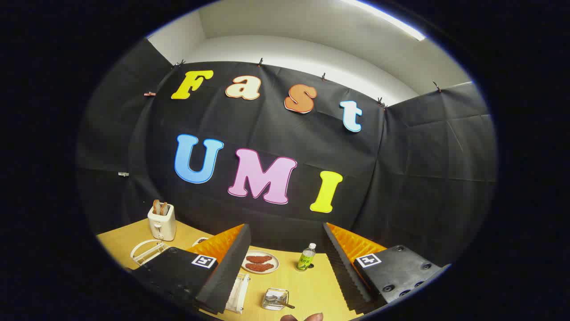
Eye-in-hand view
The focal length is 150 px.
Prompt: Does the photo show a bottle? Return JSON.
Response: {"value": true}

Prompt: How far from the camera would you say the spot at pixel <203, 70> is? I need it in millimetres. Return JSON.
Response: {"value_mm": 783}

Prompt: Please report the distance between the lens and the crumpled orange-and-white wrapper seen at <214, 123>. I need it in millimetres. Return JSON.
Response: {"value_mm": null}

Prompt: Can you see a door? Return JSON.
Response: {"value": false}

